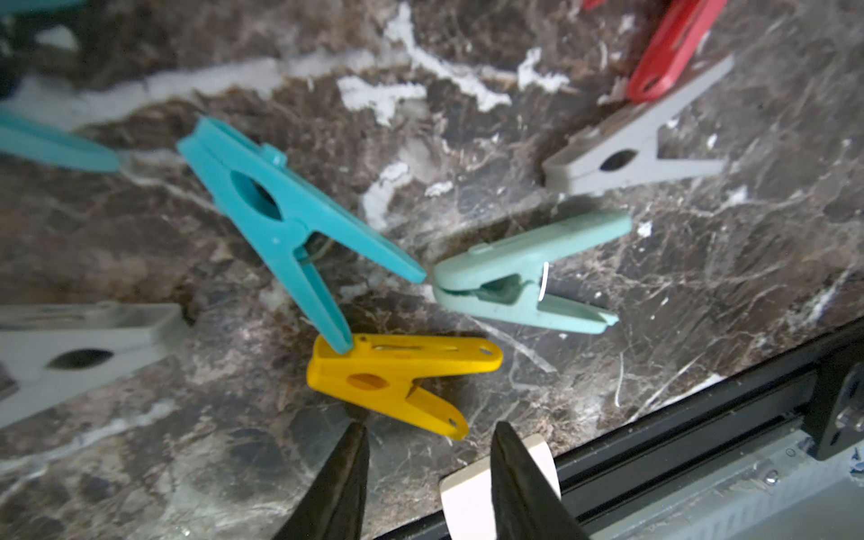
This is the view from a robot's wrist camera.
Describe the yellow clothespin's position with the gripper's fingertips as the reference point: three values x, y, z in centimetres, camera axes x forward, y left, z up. (-1.3, 1.1, 2.4)
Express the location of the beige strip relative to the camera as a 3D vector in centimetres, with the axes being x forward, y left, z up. (12.1, -1.7, -8.6)
